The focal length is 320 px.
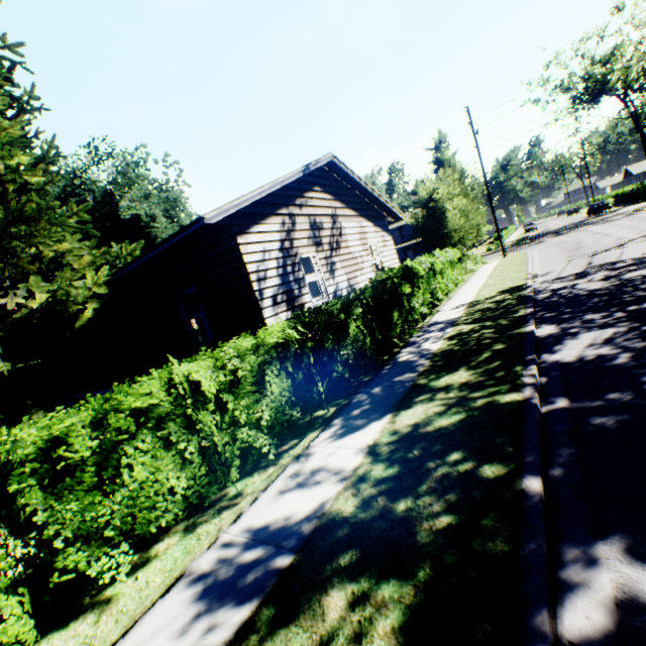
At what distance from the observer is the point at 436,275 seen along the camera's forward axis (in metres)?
14.9

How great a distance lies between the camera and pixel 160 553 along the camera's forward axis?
4020 mm

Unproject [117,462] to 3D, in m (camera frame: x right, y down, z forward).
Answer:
(-2.45, 1.67, 3.86)

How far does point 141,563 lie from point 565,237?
34.0 meters

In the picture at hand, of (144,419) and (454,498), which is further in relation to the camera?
(144,419)

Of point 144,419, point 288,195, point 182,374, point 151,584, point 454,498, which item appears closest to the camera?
point 454,498

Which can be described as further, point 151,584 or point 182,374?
point 182,374

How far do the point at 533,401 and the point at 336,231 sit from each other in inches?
341

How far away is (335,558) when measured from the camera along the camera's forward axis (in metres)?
3.01

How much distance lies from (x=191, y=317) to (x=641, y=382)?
377 inches

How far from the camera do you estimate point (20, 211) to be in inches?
282

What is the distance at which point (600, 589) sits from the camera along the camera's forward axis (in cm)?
222

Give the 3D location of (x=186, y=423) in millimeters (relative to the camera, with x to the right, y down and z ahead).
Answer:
(-1929, 1416, 4555)

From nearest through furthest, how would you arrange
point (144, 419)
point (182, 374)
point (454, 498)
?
point (454, 498) → point (144, 419) → point (182, 374)

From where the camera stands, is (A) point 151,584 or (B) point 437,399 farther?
(B) point 437,399

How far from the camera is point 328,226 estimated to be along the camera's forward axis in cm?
1120

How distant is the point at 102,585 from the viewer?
3.79m

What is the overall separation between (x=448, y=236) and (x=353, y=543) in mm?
18525

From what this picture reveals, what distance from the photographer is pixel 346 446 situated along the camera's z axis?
494 cm

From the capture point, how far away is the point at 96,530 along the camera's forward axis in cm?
351

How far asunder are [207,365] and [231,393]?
23.2 inches

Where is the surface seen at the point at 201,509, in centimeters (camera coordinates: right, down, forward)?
(-177, 271, 470)

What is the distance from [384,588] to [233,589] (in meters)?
1.45
